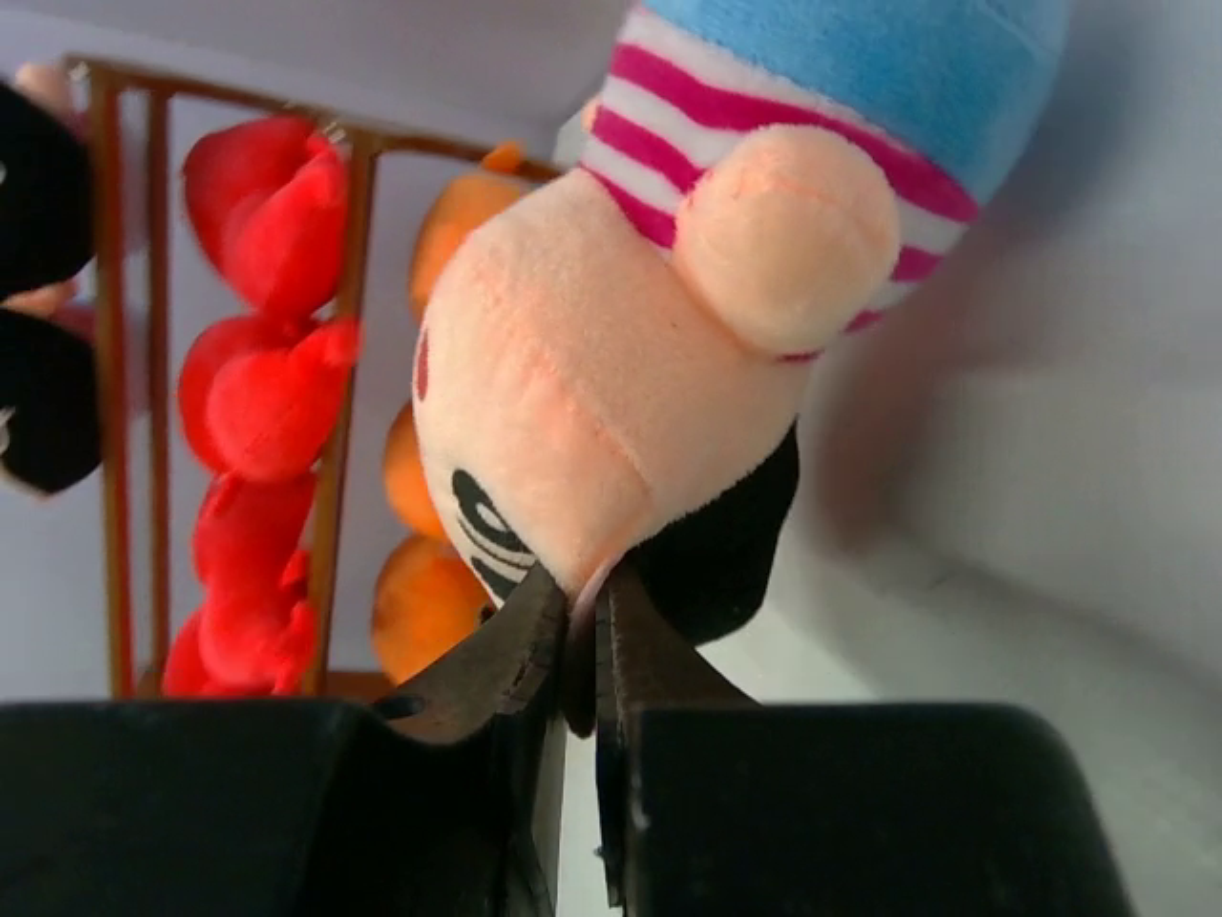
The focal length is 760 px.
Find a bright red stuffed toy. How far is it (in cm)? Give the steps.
Pixel: (264, 182)
Endpoints: (265, 119), (265, 314)
Size in the image = 314 − 119 = 195 px
Real size ≈ 10.8 cm
Depth = focal length × real size / size in the image = 760 × 10.8 / 195 = 42.1 cm
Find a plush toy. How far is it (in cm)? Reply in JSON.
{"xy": [472, 199], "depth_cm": 40.8}
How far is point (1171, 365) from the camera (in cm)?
11.7
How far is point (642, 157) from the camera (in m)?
0.128
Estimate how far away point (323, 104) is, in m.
0.712
